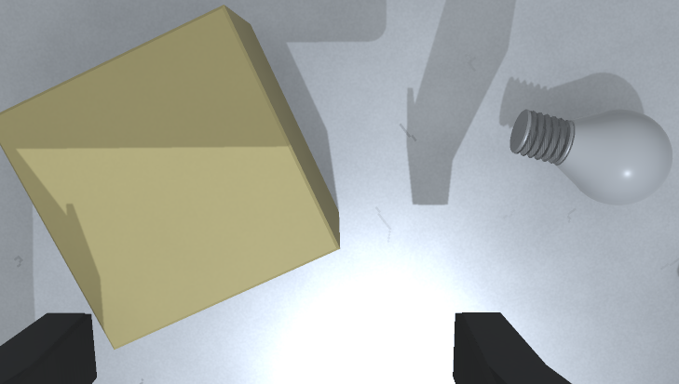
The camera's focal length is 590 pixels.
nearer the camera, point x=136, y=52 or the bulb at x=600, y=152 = point x=136, y=52
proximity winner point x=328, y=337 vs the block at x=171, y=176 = block at x=171, y=176
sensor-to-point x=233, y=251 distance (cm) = 12.8
